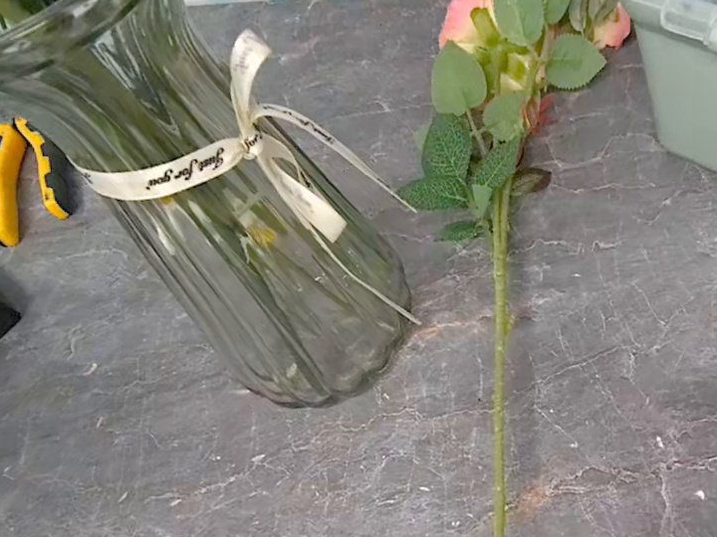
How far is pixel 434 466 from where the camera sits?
0.330 meters

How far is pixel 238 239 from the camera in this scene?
0.304m

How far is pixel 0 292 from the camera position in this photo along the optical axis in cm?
54.7

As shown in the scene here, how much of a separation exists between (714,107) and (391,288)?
0.184 metres

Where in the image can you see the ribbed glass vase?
[192,203]

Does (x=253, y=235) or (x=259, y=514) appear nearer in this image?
(x=253, y=235)

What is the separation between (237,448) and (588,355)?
0.196m

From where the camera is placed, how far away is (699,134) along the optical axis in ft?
1.107

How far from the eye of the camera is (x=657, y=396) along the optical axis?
29.8 cm

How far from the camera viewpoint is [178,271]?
1.040 ft

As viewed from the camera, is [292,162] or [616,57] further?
[616,57]

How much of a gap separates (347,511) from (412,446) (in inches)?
1.72

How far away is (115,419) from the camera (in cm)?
43.8

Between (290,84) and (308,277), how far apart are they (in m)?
0.282

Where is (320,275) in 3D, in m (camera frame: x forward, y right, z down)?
(0.319, -0.014, 0.004)

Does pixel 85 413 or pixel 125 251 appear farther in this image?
pixel 125 251

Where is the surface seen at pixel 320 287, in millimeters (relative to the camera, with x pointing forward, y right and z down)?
(322, -14, 9)

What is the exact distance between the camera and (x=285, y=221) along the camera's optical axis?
12.01 inches
